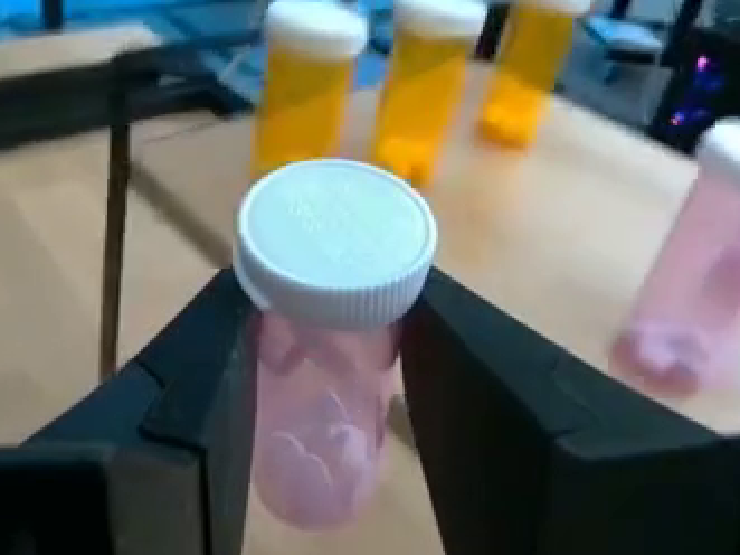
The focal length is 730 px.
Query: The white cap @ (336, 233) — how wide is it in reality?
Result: 1.0 in
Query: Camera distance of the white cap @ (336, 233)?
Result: 3.5 in
